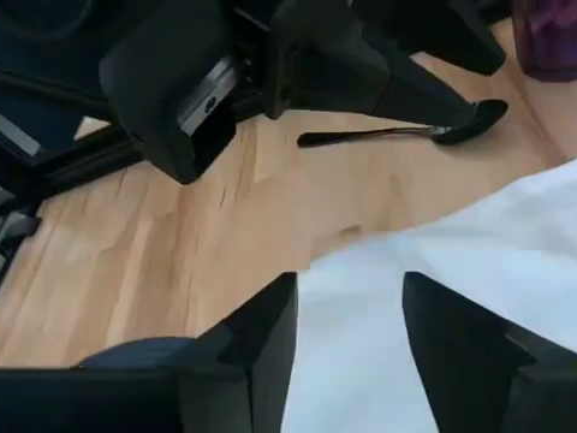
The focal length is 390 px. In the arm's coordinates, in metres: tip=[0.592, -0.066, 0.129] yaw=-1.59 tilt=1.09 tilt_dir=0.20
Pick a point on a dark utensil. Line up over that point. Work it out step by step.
Dark utensil: pixel (445, 136)
Spot straight below the gripper: (429, 399)
Error right in the image ~ 0.046 m
Error up in the image ~ 0.173 m
Image right, in the arm's axes = (cos(yaw), sin(yaw)) = (cos(-1.59), sin(-1.59)) = (-0.019, -1.000)
Image up, in the arm's axes = (-sin(yaw), cos(yaw)) = (1.000, -0.019)
Move = error right * image right + error up * image up = 0.046 * (-0.019, -1.000) + 0.173 * (1.000, -0.019) = (0.172, -0.049) m
Target = tip + move = (0.592, -0.066) + (0.172, -0.049) = (0.764, -0.115) m
Distance to move = sqrt(0.172**2 + (-0.049)**2) = 0.179 m
Lined up already (within 0.02 m)? 0.179 >= 0.02, so no
